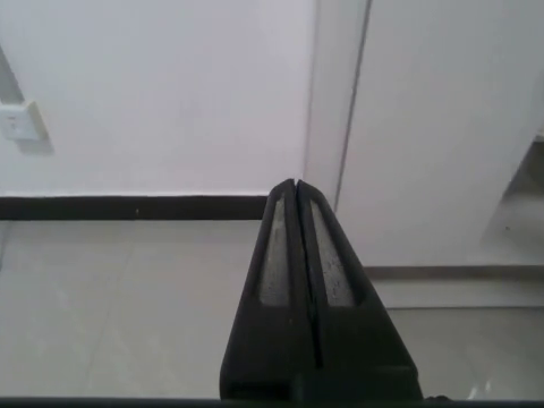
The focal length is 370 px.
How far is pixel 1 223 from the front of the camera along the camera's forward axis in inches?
35.23

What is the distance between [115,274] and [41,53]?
1.527 feet

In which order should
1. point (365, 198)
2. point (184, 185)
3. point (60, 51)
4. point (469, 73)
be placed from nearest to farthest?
1. point (469, 73)
2. point (365, 198)
3. point (60, 51)
4. point (184, 185)

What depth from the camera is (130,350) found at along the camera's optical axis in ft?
2.253

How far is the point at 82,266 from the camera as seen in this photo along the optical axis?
0.817 meters

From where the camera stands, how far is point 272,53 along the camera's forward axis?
0.699m

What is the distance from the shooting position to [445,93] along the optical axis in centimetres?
46.5

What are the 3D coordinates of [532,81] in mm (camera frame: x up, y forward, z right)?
(153, 462, 322)

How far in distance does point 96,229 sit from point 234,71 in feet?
1.679

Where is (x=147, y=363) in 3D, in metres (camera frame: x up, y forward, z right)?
(-0.297, 0.673, -0.233)

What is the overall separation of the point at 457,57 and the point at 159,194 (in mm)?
678

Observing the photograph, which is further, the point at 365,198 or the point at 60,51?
the point at 60,51

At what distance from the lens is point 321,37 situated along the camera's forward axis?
0.629 m

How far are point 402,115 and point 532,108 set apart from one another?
17.3cm

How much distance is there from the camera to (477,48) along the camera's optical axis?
0.432 m

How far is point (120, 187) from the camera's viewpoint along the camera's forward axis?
0.864 metres

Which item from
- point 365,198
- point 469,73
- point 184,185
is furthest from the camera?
point 184,185

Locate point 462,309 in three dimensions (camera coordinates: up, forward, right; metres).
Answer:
(-0.230, 0.801, 0.412)

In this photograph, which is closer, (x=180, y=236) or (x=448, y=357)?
(x=448, y=357)

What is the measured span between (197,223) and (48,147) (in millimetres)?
372

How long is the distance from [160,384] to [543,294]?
0.824m

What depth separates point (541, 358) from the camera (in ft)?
2.392

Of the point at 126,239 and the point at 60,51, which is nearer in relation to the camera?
the point at 60,51
